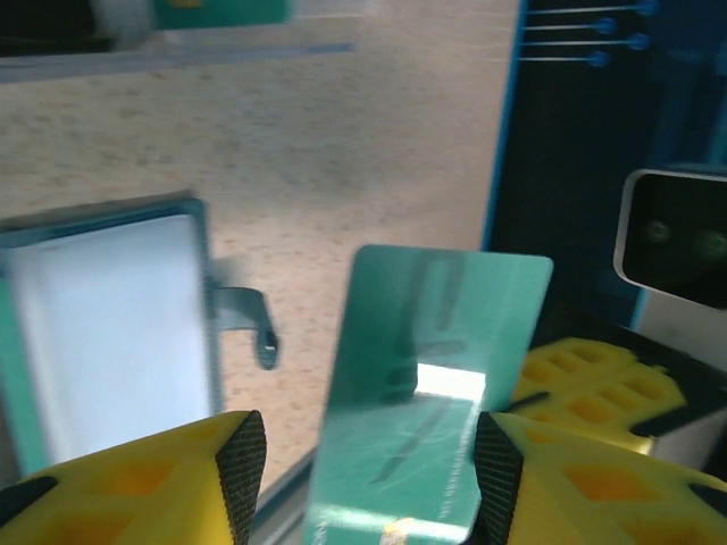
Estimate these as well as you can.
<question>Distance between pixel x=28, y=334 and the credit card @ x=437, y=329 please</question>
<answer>About 11.7 cm</answer>
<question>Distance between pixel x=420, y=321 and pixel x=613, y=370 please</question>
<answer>About 7.6 cm</answer>
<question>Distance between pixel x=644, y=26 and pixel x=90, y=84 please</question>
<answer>About 60.3 cm</answer>
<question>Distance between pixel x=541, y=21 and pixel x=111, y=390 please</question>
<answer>About 62.9 cm</answer>
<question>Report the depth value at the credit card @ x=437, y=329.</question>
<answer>About 9.9 cm</answer>
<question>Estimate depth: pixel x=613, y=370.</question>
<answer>About 13.4 cm</answer>
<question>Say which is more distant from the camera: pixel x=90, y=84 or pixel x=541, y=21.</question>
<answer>Pixel x=541, y=21</answer>
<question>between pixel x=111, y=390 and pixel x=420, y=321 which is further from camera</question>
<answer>Pixel x=111, y=390</answer>
